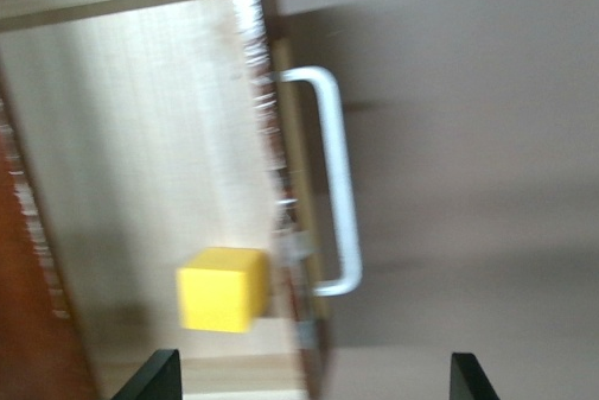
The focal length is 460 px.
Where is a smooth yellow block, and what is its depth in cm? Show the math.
Location: (222, 285)
Opposite edges: (178, 290), (267, 290)
Span in pixels = 267 - 178 = 89 px
Actual span ≈ 6.8 cm
Depth = focal length * actual span / span in pixels = 460 * 6.8 / 89 = 35.1 cm
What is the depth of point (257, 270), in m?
0.360
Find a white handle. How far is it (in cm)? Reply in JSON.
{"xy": [319, 77], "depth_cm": 31.2}
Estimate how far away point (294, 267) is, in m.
0.307
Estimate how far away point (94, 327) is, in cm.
41.8
